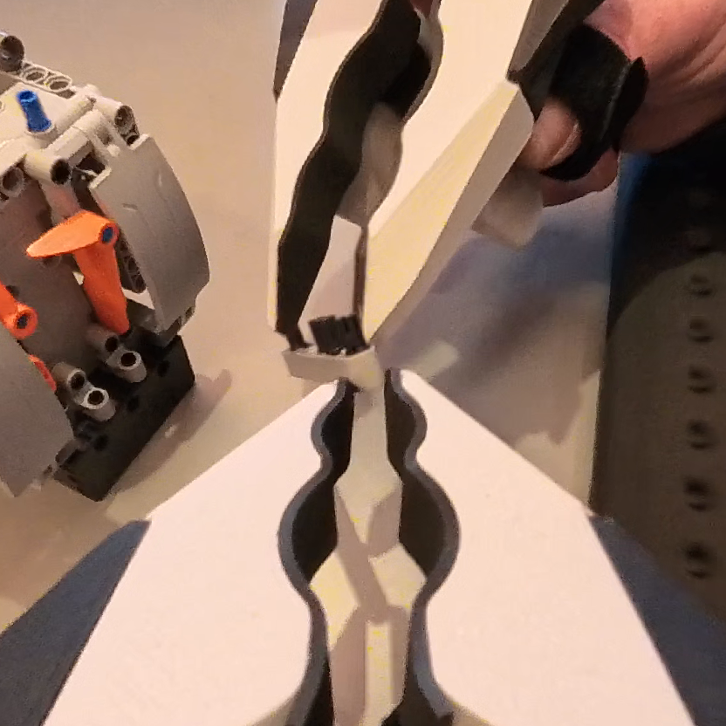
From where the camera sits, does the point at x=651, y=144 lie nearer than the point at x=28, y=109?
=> no
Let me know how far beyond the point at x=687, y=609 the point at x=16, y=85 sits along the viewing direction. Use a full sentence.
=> With the point at x=687, y=609 set to zero depth, the point at x=16, y=85 sits at 118 mm.
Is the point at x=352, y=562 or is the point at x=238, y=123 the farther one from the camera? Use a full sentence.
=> Of the point at x=352, y=562 and the point at x=238, y=123, the camera is farther from the point at x=238, y=123.
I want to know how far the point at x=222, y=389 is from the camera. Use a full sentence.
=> Looking through the camera, the point at x=222, y=389 is about 255 mm away.
